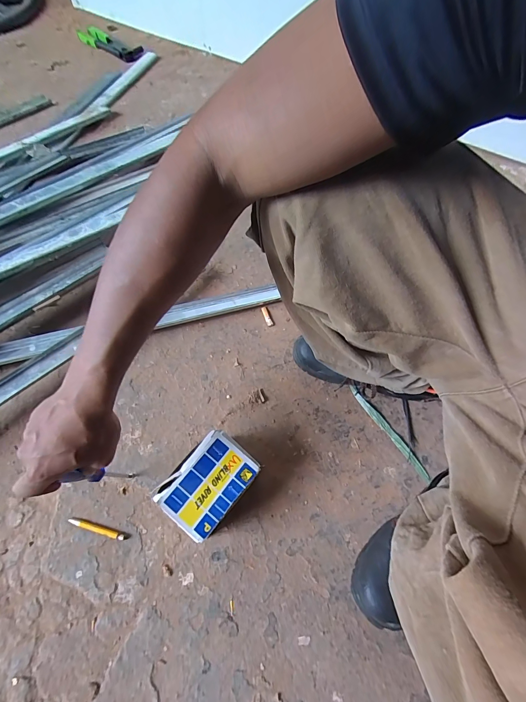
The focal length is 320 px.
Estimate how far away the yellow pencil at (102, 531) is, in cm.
47.0
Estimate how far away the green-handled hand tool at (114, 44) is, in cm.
98.8
